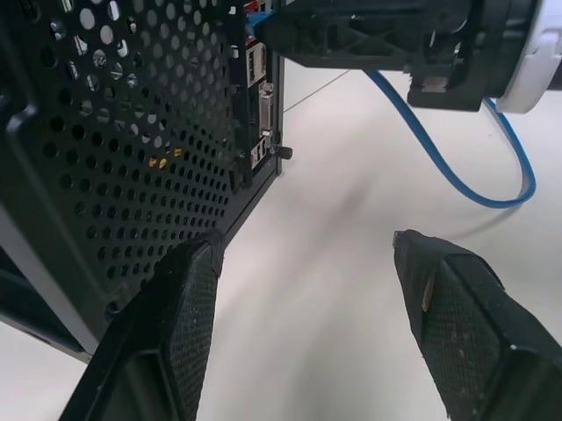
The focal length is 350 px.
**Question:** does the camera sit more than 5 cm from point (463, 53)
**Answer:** Yes.

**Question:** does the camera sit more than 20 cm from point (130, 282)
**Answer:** No.

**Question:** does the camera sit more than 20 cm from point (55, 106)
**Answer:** No.

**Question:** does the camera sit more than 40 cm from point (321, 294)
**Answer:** No.

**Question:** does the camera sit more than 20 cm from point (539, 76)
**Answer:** No.

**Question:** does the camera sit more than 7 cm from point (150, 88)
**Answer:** Yes.

